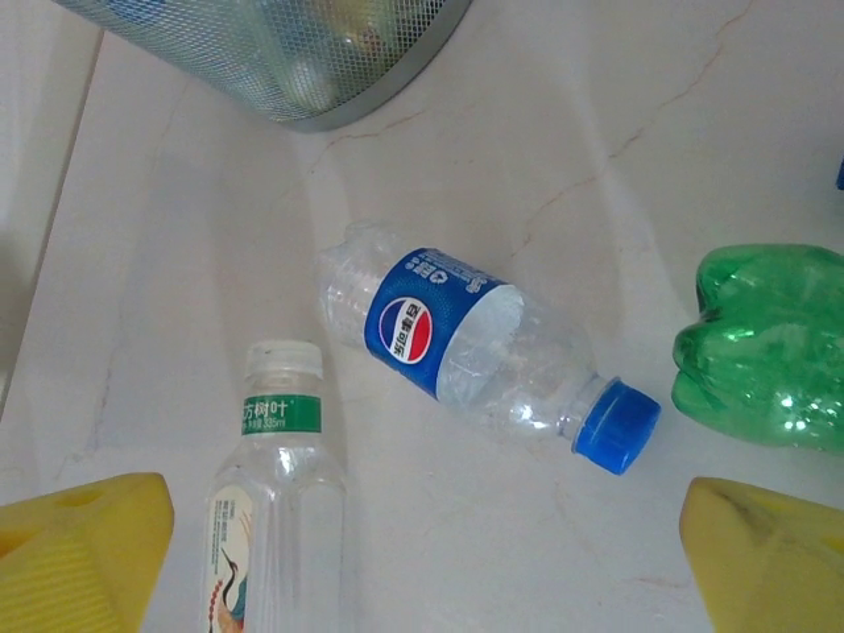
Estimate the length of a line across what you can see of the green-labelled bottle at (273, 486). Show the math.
Real size ~ 6.7 cm
Opposite edges: (212, 486), (347, 486)
Apparent size = 347 - 212 = 135 px
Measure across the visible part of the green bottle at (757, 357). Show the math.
Real size ~ 5.8 cm
Opposite edges: (757, 244), (757, 442)
Apparent size = 442 - 244 = 198 px
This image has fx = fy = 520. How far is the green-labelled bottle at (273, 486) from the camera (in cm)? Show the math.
Distance = focal length * real size / apparent size = 520 * 6.7 / 135 = 25.8 cm
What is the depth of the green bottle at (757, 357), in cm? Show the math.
Distance = focal length * real size / apparent size = 520 * 5.8 / 198 = 15.2 cm
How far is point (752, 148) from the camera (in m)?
0.201
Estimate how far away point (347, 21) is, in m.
0.258
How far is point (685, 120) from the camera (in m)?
0.217
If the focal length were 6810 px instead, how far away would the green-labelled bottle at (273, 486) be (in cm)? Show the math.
Distance = focal length * real size / apparent size = 6810 * 6.7 / 135 = 338.0 cm
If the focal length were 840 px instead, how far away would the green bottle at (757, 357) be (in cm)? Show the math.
Distance = focal length * real size / apparent size = 840 * 5.8 / 198 = 24.6 cm
